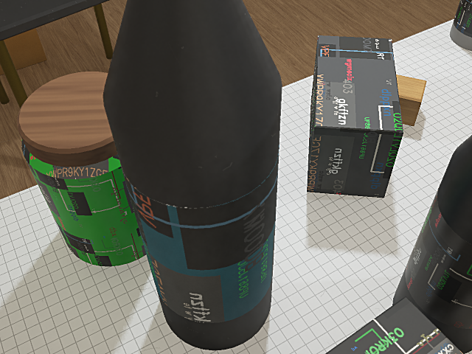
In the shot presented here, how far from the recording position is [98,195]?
12.34 inches

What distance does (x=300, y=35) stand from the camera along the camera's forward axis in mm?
1865

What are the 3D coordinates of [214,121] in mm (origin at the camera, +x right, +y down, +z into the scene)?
(-8, -21, 192)

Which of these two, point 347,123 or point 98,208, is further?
point 347,123

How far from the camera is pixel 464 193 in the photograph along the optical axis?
237 millimetres

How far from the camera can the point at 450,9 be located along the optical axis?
6.389 ft

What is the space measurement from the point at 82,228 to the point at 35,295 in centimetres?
7.1

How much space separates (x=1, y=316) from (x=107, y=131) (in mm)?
160

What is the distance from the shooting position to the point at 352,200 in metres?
0.413

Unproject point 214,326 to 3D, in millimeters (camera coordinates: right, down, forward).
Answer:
(-13, 89, 308)

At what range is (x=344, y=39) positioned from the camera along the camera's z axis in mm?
433

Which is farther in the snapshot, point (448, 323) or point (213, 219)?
point (448, 323)

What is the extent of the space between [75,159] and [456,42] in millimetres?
433

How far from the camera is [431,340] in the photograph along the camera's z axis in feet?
0.833

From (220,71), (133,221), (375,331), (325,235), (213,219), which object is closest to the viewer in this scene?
(220,71)

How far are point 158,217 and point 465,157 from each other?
0.473ft

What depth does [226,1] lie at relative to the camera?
0.180 meters
